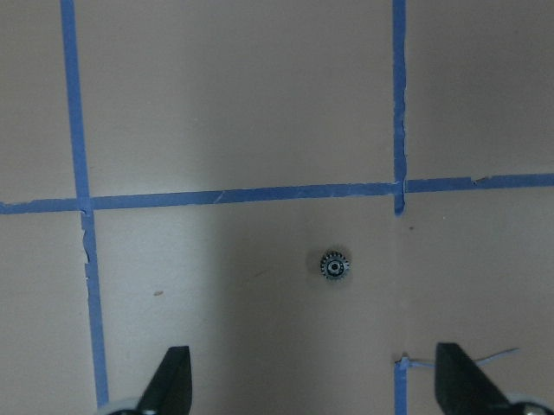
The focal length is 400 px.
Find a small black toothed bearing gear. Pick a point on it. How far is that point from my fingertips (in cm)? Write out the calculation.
Where the fingertips would meet: pixel (310, 352), depth ≈ 16.0 cm
Small black toothed bearing gear: pixel (335, 265), depth ≈ 31.4 cm
Forward = object depth - fingertip depth = 31.4 - 16.0 = 15.4 cm
Right of the fingertips ≈ 3.1 cm
Down from the fingertips ≈ -1.3 cm
Total distance = √(forward² + right² + down²) = √(15.4² + 3.1² + (-1.3)²) = 15.8 cm
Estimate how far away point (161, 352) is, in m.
0.323
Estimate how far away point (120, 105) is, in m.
0.303
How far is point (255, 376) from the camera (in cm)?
32.5
